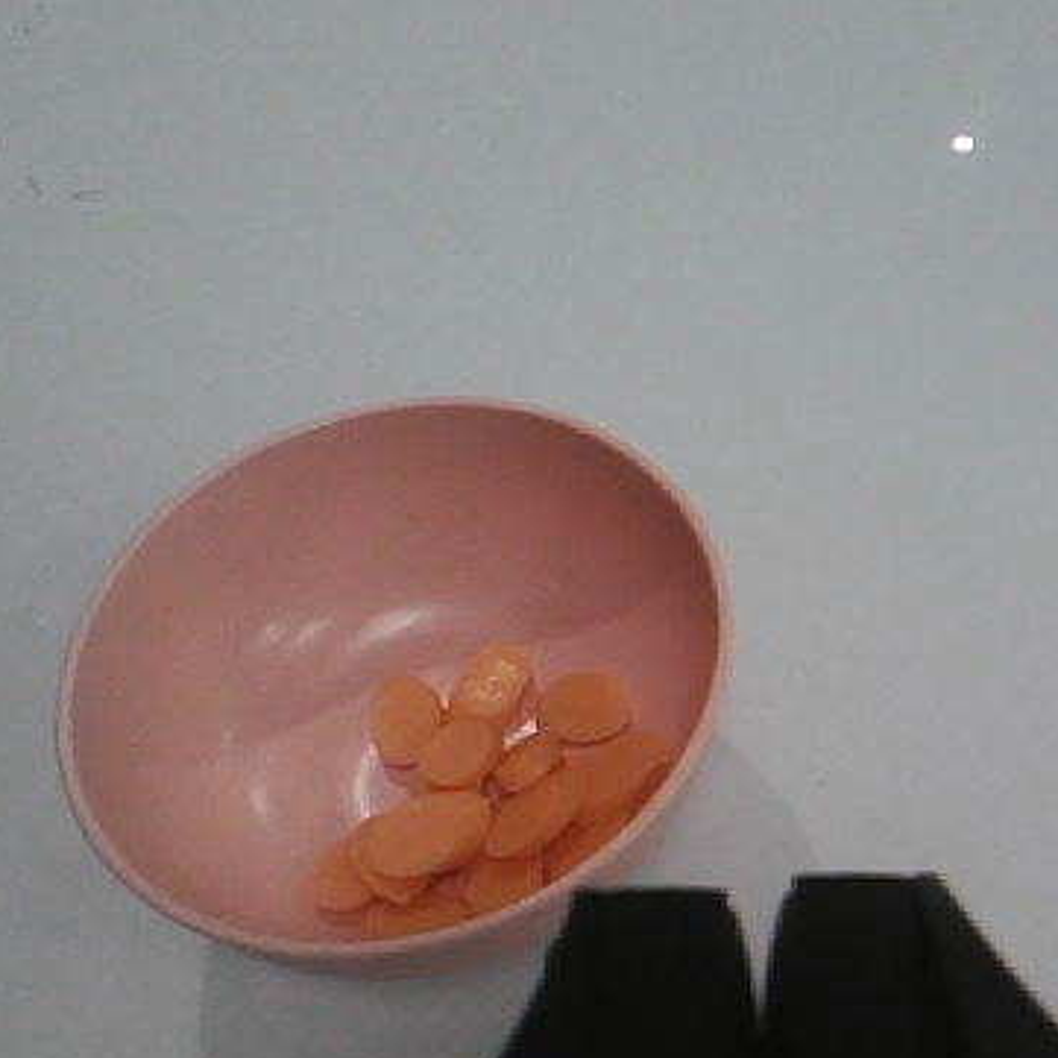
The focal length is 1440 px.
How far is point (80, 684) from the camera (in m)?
0.292
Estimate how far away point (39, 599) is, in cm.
37.8
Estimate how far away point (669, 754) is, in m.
0.321
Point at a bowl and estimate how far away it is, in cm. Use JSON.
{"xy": [394, 540], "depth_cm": 34.7}
